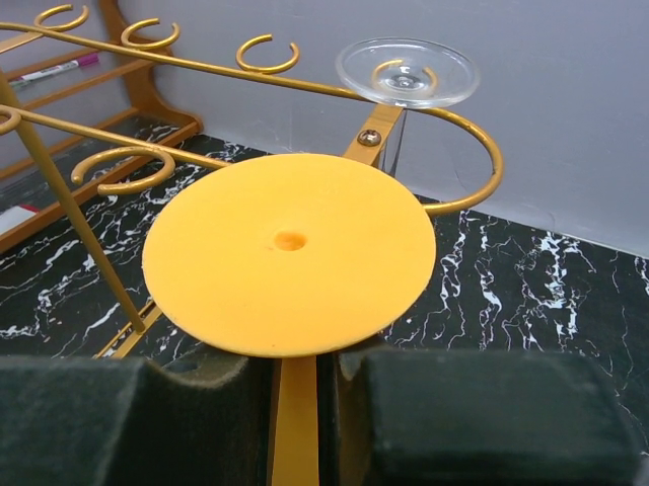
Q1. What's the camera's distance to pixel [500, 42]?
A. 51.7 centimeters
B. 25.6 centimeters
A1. A

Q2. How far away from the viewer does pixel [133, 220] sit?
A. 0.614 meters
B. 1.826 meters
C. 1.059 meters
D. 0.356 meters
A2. A

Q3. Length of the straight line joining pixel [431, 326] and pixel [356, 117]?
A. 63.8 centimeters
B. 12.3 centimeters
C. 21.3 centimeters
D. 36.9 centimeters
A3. D

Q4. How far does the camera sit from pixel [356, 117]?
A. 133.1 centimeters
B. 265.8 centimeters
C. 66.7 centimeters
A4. C

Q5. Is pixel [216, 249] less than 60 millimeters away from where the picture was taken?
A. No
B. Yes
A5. A

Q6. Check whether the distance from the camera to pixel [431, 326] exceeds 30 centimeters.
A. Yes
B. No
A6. A

